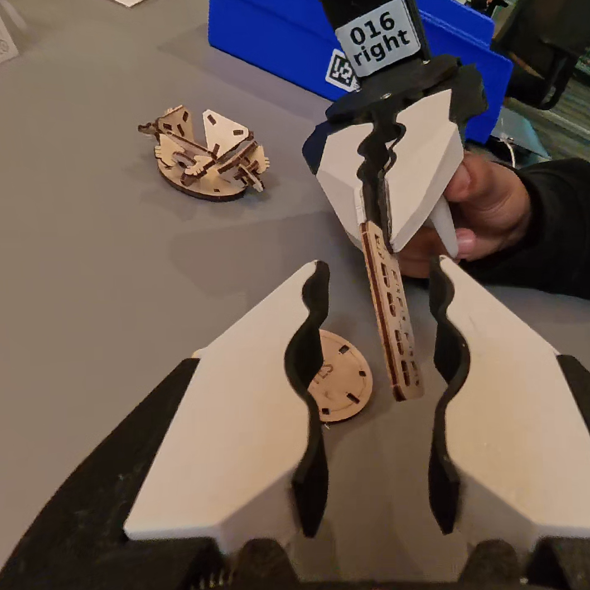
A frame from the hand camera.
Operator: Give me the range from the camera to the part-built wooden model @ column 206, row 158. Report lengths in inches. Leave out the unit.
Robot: 10.5
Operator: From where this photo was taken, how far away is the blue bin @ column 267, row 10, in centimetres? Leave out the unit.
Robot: 42.2
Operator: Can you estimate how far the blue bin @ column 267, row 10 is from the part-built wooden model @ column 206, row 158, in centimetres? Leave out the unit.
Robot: 23.5
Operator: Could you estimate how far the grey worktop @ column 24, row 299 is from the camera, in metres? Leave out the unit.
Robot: 0.208
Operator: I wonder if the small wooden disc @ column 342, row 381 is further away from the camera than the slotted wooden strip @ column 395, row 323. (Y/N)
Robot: Y
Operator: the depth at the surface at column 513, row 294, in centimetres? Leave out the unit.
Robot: 30.7
